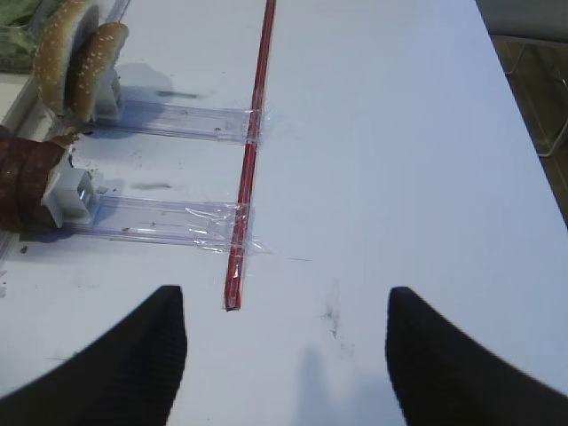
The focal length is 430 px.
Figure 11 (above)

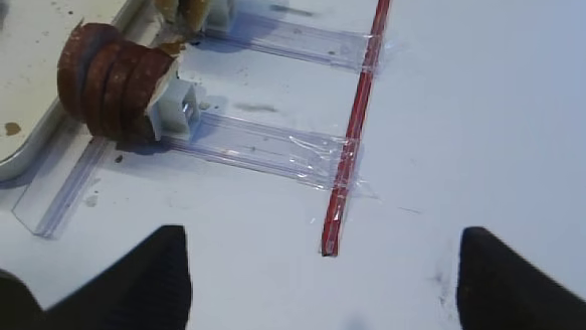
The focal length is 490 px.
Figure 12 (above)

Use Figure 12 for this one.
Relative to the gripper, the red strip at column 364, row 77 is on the right.
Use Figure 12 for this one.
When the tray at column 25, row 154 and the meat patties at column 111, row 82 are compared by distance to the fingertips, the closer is the meat patties.
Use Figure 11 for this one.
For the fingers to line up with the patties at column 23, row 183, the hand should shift 0.164 metres to the left.
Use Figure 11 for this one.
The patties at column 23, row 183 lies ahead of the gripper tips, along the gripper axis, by 0.161 metres.
